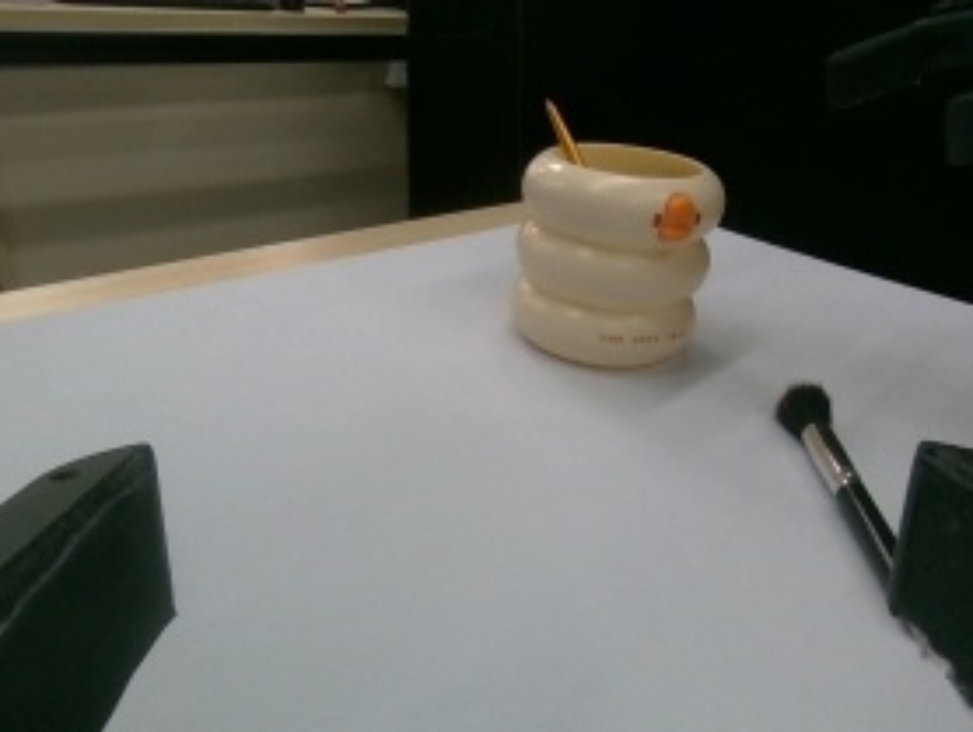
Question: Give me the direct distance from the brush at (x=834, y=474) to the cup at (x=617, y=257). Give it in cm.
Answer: 13.8

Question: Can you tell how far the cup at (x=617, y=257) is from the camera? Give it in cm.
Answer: 36.5

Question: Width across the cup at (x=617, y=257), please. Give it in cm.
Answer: 9.6

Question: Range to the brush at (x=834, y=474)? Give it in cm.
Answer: 31.0

